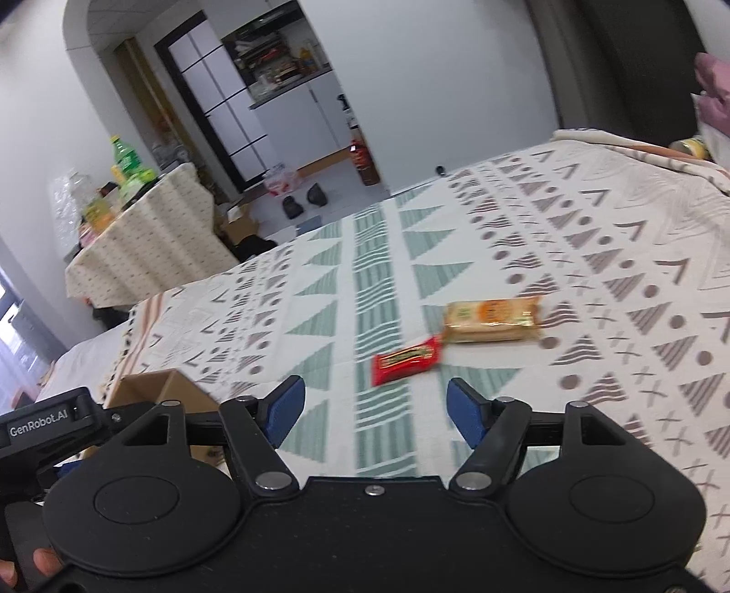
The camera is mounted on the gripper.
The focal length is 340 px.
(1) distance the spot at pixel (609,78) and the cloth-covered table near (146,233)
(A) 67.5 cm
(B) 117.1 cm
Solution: B
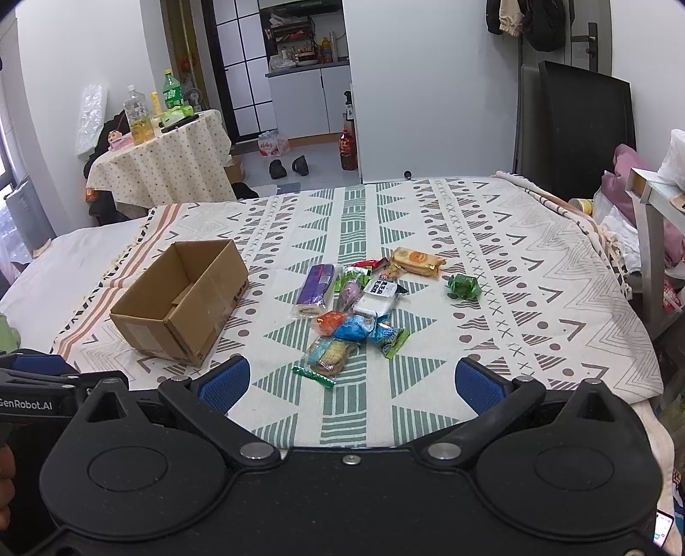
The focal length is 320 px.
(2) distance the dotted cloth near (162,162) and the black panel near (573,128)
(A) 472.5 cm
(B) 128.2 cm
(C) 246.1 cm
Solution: B
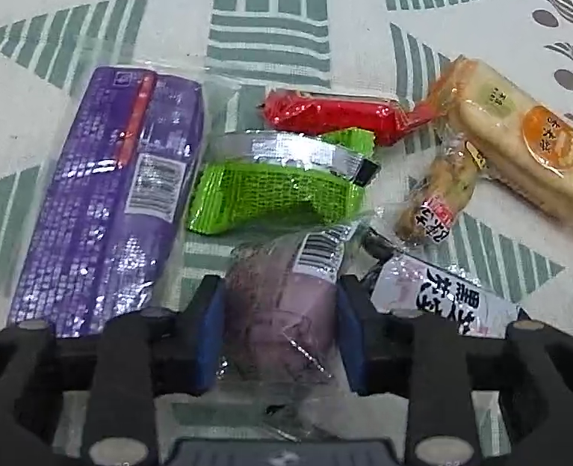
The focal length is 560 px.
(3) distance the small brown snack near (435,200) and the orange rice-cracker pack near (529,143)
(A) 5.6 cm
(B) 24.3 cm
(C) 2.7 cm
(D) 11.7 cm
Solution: A
